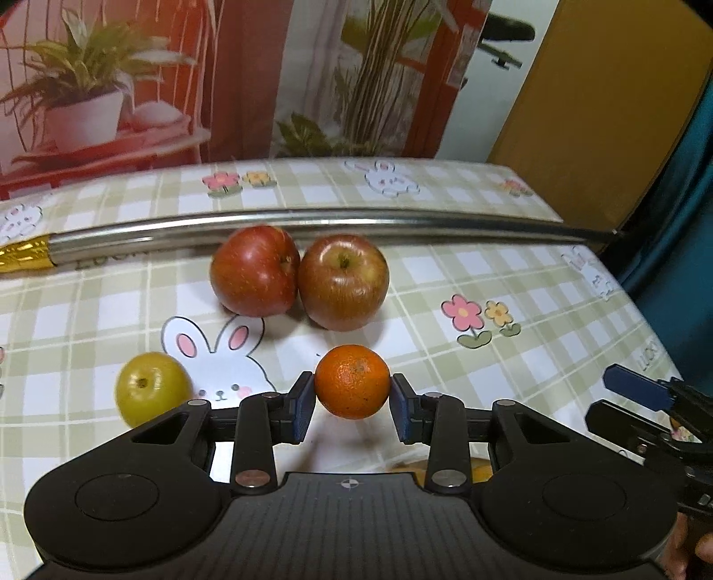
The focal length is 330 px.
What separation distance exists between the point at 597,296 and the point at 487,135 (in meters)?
0.824

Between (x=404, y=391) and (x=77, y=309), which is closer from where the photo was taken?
(x=404, y=391)

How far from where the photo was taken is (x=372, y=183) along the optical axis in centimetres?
37.9

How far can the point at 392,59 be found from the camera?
0.479 meters

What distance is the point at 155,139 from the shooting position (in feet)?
1.398

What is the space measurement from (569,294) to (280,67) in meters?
0.535

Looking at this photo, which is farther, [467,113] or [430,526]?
[467,113]

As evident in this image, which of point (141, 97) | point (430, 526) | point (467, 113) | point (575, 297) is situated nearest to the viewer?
point (430, 526)

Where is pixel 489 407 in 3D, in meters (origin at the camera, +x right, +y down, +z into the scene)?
(0.102, 0.080, 0.219)

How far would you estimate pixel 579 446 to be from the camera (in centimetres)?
6.1

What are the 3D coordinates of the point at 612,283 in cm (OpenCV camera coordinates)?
(39.7, -2.2, 38.2)

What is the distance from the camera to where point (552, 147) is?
478mm

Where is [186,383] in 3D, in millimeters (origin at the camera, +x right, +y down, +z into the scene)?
(-86, 45, 153)

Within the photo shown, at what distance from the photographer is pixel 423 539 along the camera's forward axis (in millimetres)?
43

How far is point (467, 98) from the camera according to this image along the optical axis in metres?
0.822

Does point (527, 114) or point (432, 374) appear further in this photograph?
point (527, 114)

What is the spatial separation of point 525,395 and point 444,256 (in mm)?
154

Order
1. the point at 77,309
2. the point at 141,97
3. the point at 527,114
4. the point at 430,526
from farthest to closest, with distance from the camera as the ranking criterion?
the point at 527,114, the point at 141,97, the point at 77,309, the point at 430,526

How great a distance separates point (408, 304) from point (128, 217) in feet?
0.891

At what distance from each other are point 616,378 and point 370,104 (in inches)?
23.05

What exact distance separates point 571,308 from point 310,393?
33.3 cm

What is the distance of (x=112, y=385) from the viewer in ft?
0.534

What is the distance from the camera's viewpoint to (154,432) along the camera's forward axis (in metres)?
0.072
